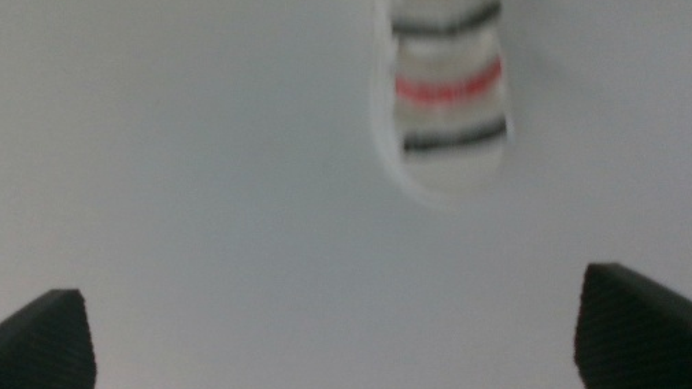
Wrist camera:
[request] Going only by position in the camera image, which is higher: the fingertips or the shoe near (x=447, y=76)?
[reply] The shoe near (x=447, y=76)
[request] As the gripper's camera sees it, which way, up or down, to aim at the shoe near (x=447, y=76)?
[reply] Up
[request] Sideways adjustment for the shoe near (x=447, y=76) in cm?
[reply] Right by 5.4 cm
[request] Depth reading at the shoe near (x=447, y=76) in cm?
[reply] 25.5 cm
